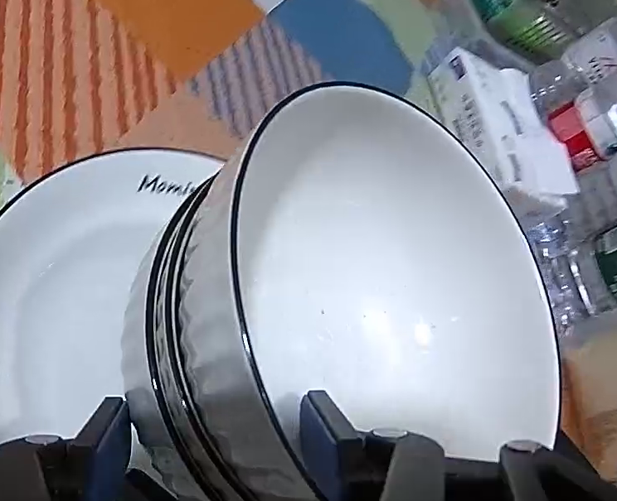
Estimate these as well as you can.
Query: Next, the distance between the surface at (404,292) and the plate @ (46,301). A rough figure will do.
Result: About 13 cm.
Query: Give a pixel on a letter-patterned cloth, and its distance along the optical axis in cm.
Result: I can't see the letter-patterned cloth here.
